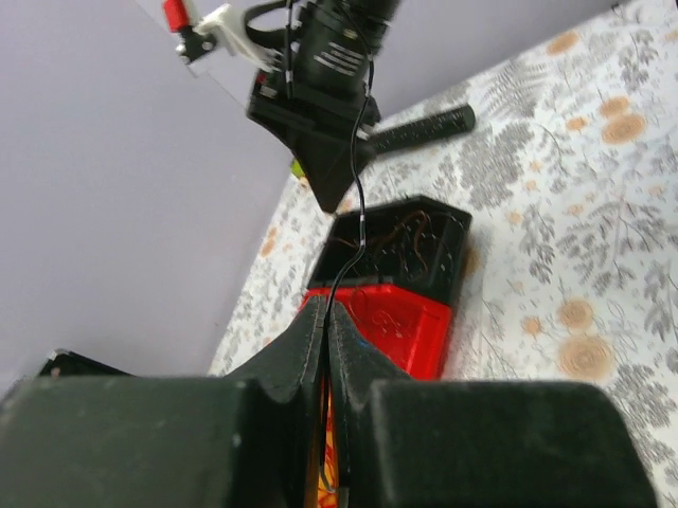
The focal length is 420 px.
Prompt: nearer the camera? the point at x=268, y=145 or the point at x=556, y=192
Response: point at x=556, y=192

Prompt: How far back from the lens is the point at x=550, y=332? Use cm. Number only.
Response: 37.6

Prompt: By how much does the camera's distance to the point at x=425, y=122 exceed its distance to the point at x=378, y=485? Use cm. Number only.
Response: 60.8

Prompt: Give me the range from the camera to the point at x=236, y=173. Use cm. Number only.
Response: 88.9

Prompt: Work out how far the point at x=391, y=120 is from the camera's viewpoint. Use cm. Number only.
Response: 79.5

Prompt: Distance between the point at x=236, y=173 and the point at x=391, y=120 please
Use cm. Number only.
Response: 34.1

